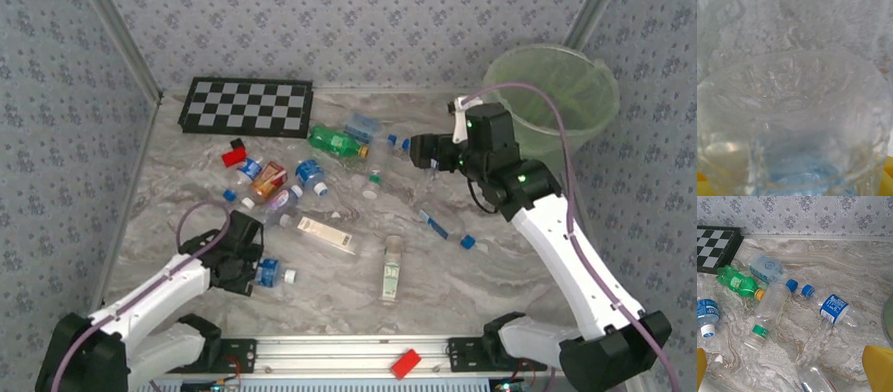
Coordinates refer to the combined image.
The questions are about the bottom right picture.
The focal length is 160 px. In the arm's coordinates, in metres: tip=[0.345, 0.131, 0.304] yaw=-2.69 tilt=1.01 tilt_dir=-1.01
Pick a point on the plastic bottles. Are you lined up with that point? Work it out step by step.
Plastic bottles: pixel (739, 281)
Going straight down, the gripper lands at: (806, 380)
Offset right in the picture ≈ -0.153 m
Offset up in the picture ≈ 0.230 m
Picture right, in the arm's axes = (cos(yaw), sin(yaw)) = (cos(-2.69), sin(-2.69)) = (-0.900, -0.436)
Picture up, in the arm's axes = (-sin(yaw), cos(yaw)) = (0.436, -0.900)
Move = offset right × picture right + offset up × picture up = -0.153 × (-0.900, -0.436) + 0.230 × (0.436, -0.900) = (0.238, -0.140) m
Target = tip + move = (0.345, 0.131) + (0.238, -0.140) = (0.583, -0.009) m
Distance to move = √(0.238² + (-0.140)²) = 0.276 m
Lined up (within 0.02 m)? 0.276 ≥ 0.02, so no
